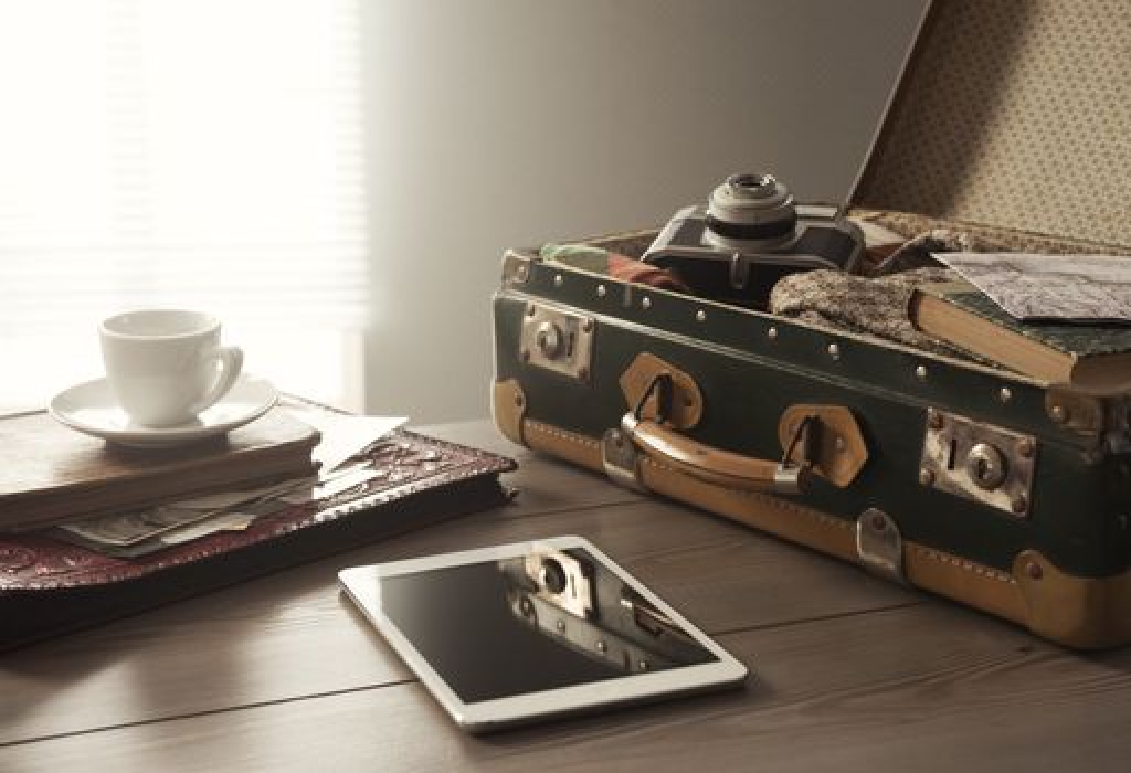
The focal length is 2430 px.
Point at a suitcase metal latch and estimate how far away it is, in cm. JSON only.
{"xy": [979, 462], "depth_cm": 128.4}
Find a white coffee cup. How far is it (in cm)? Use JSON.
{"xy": [166, 363], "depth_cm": 137.2}
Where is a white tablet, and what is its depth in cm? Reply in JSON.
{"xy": [533, 630], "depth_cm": 125.6}
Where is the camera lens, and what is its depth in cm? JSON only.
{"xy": [752, 208], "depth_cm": 153.2}
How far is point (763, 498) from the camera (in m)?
1.41
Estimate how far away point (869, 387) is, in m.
1.34
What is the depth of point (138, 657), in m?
1.25
